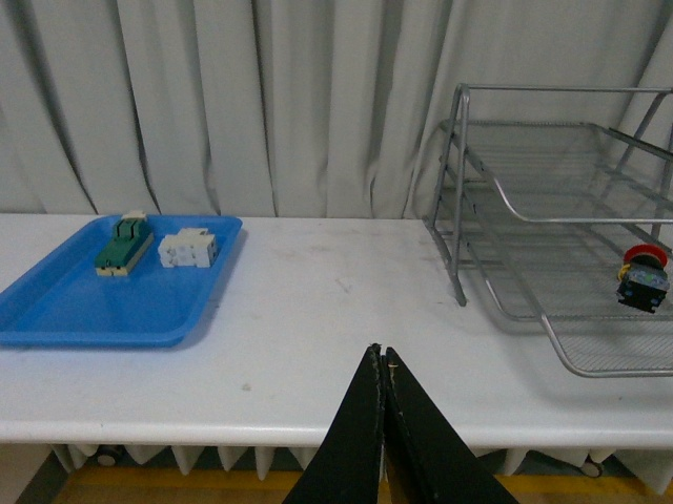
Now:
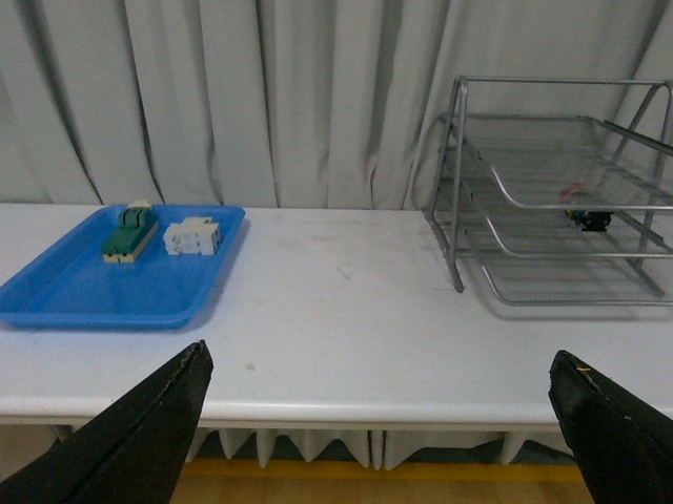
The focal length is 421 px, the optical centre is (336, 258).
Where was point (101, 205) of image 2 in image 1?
[95, 215]
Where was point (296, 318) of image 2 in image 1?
[293, 335]
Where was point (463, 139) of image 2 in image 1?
[465, 148]
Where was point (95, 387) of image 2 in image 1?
[84, 411]
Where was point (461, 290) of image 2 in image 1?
[463, 303]
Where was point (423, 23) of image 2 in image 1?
[423, 30]
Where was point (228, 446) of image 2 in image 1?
[226, 458]
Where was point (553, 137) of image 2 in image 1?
[557, 145]
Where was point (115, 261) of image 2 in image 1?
[108, 275]
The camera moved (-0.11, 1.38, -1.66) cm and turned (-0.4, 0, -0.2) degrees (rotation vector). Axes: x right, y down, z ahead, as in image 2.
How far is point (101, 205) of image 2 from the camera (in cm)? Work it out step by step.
In image 1: (95, 215)
Lens distortion: small
With the camera's turn undone = (95, 215) rotated by (0.4, 0, 0.2) degrees = (95, 211)
Parallax in x = 95 - 101 = -6 px, too small to triangulate
Estimated depth ≈ 82.1 cm
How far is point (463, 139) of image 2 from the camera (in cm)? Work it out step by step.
In image 1: (465, 148)
Lens distortion: small
With the camera's turn undone = (465, 148) rotated by (0.4, 0, 0.2) degrees = (466, 145)
Parallax in y = 145 - 139 = 6 px, too small to triangulate
Estimated depth ≈ 58.2 cm
